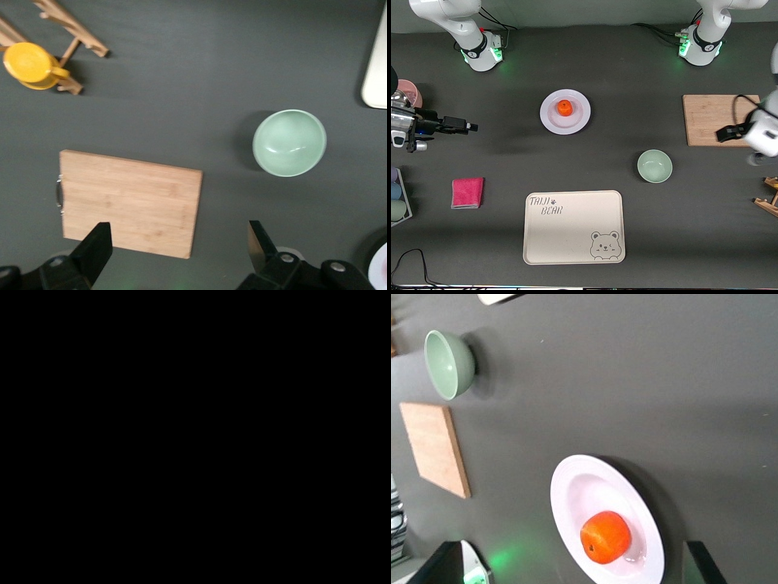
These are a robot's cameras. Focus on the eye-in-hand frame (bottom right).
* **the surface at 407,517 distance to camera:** 152 centimetres.
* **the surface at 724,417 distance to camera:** 38 centimetres.
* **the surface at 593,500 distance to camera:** 57 centimetres.
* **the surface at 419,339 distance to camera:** 88 centimetres.
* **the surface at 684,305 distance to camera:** 37 centimetres.
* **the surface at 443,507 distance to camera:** 114 centimetres.
